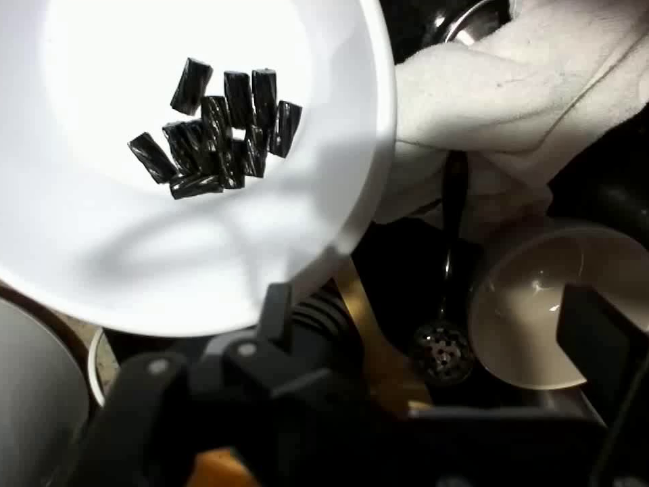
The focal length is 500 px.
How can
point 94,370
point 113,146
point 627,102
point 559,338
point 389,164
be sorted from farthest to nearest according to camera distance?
point 94,370 → point 113,146 → point 627,102 → point 389,164 → point 559,338

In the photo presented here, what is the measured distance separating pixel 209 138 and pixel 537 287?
1.050 feet

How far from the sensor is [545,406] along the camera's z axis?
18.10 inches

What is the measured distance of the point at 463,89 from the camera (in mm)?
338

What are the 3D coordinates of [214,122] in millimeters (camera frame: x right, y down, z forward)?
(-85, -94, 386)

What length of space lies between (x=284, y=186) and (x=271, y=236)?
47 millimetres

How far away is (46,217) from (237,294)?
145mm

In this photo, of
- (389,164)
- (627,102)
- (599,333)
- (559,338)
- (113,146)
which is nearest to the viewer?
(599,333)

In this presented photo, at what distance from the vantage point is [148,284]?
1.137 ft

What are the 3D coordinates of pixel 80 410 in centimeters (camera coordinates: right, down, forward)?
(-25.4, 17.4, 51.9)

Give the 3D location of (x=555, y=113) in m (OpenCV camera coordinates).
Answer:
(0.157, -0.088, 0.336)

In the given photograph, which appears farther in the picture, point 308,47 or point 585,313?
point 308,47

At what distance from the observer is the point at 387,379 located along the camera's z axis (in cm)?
51.7

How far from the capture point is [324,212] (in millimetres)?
319

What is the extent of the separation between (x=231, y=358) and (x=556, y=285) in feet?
1.37

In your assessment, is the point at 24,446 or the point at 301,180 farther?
the point at 24,446

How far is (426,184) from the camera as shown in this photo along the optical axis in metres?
0.39

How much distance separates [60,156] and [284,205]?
0.563 feet

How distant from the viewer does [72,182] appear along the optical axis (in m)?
0.38

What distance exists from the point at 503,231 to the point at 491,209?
3.0 cm

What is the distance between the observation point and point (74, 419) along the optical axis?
1.662ft

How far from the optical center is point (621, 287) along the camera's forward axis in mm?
411

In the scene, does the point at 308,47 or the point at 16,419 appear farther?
the point at 16,419
